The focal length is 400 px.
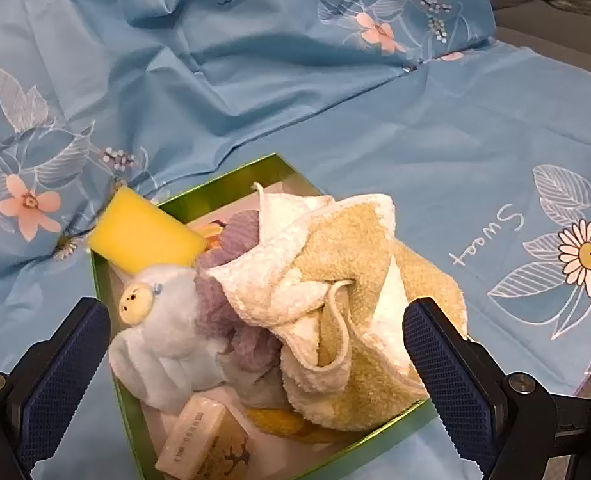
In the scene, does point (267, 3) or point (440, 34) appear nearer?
point (267, 3)

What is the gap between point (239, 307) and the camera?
0.185 m

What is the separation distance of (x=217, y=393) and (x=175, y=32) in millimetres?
431

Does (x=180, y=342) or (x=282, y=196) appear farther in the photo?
(x=282, y=196)

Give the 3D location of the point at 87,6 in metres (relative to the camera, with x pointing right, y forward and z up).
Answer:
(-0.253, 0.372, 0.283)

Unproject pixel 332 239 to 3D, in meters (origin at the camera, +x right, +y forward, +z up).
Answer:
(0.021, 0.220, 0.000)

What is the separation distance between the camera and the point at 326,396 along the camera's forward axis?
0.197 meters

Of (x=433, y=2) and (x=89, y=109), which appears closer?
(x=89, y=109)

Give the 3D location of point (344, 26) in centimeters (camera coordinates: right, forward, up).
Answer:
(7.5, 48.9, 29.3)

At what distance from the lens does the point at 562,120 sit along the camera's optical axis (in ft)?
1.266

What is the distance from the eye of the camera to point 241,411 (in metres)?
0.267

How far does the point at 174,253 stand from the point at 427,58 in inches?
19.93

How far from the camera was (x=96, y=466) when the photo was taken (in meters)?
0.251

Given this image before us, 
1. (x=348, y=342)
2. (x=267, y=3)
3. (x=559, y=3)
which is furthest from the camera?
(x=559, y=3)

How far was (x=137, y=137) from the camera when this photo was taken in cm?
45.8

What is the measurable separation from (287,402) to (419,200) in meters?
0.234

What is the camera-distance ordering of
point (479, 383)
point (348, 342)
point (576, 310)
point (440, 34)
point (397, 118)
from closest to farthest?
1. point (479, 383)
2. point (348, 342)
3. point (576, 310)
4. point (397, 118)
5. point (440, 34)

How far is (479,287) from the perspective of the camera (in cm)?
29.1

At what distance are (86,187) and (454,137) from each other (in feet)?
1.452

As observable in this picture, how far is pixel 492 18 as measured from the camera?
0.510 m

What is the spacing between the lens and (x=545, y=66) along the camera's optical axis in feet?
1.597

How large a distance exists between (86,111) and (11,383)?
0.410m

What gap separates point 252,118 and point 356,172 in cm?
18.0
